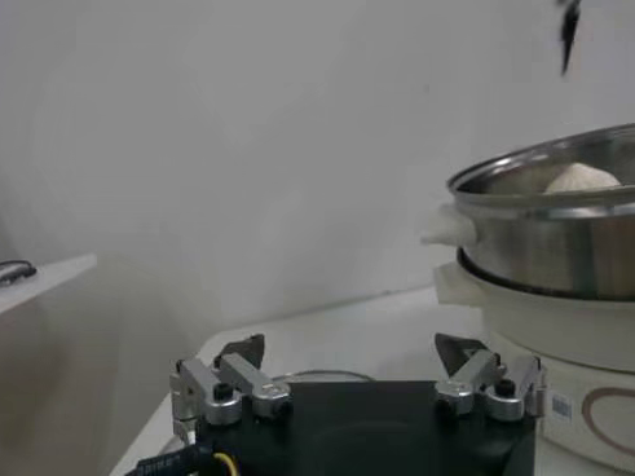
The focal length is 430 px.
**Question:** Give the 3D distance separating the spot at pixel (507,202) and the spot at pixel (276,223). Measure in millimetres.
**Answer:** Around 487mm.

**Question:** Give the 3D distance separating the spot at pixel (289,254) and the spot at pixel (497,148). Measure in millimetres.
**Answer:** Around 387mm.

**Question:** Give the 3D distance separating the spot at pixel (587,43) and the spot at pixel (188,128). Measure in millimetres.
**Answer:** Around 639mm.

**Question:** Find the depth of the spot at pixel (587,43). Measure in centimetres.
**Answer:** Around 63.2cm.

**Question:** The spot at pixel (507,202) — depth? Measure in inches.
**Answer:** Around 11.4in.

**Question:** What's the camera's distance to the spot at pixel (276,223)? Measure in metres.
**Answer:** Around 0.733m.

